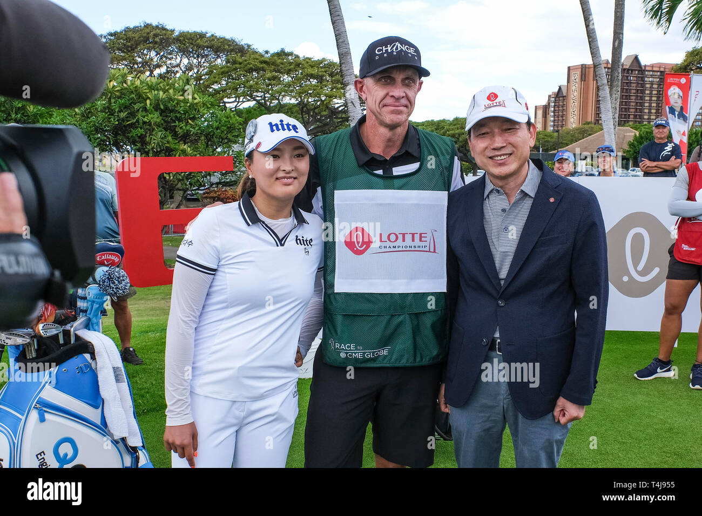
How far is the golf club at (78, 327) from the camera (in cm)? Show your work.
Endpoints: (89, 317), (70, 340)
Actual size ≈ 14.1 cm
Apparent size = √((89 - 70)² + (340 - 317)²) = 30 px
Focal length ≈ 530 px
Depth = focal length × actual size / apparent size = 530 × 14.1 / 30 = 249.1 cm
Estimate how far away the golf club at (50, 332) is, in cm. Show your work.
Endpoints: (37, 327), (63, 337)
Actual size ≈ 12.5 cm
Apparent size = √((63 - 37)² + (337 - 327)²) = 28 px
Depth = focal length × actual size / apparent size = 530 × 12.5 / 28 = 236.6 cm
